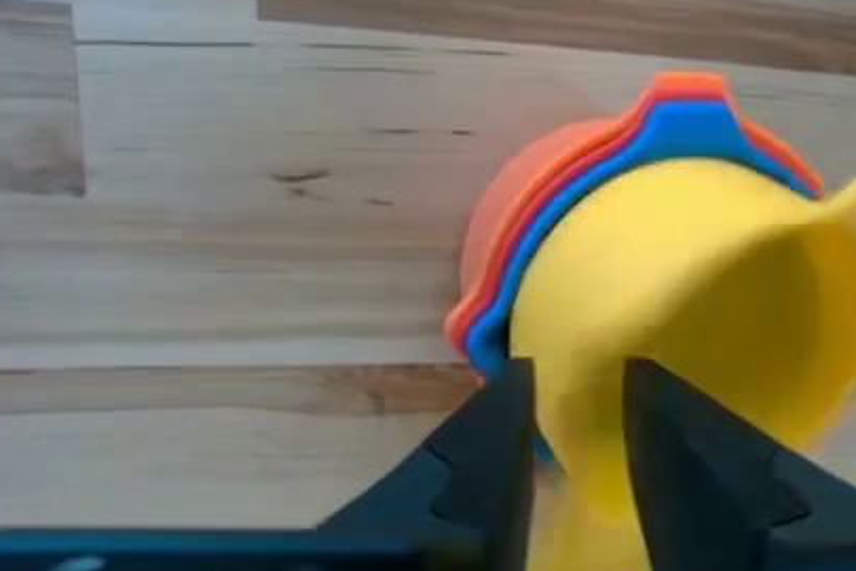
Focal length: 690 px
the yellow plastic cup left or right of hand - Right.
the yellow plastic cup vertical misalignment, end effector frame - 0.02 meters up.
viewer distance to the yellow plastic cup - 0.11 meters.
